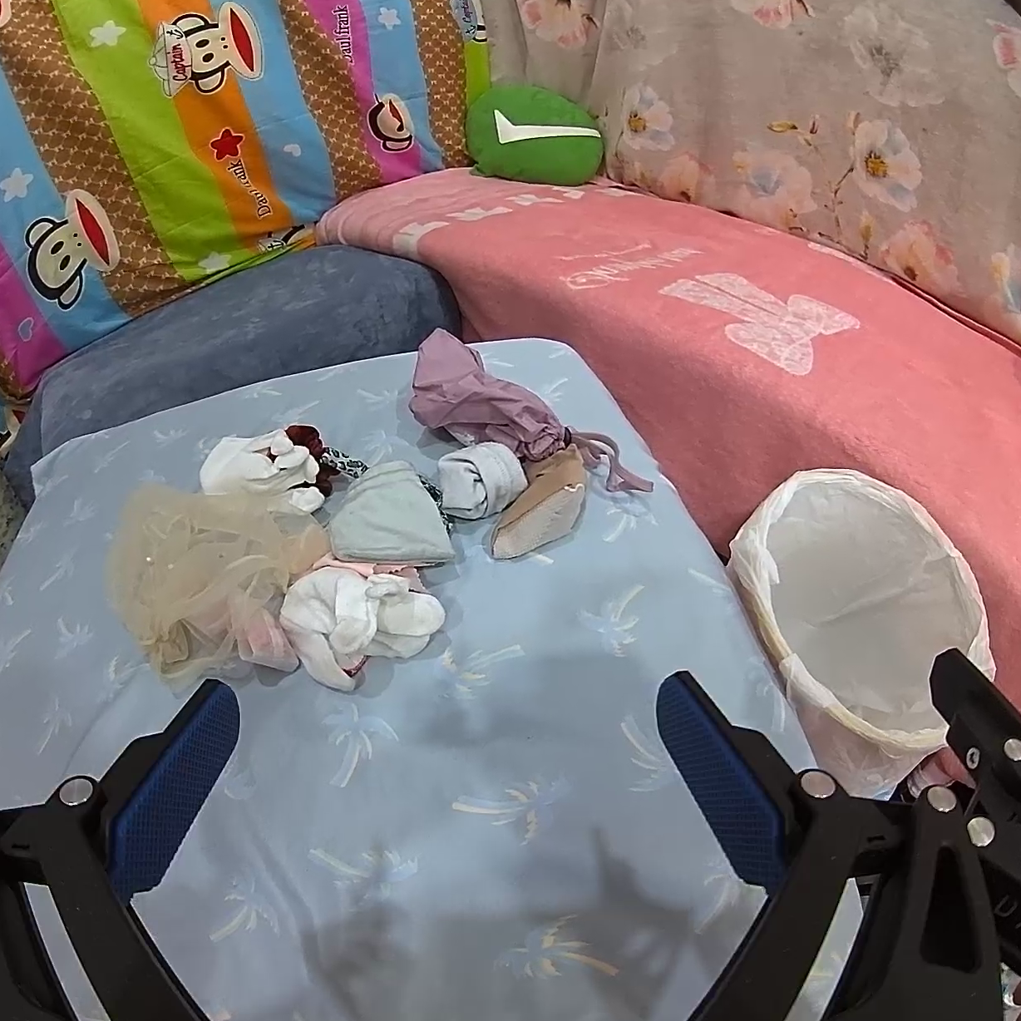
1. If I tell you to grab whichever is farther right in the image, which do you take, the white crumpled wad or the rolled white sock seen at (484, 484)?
the rolled white sock
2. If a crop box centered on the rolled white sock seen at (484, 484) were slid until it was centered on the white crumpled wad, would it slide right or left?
left
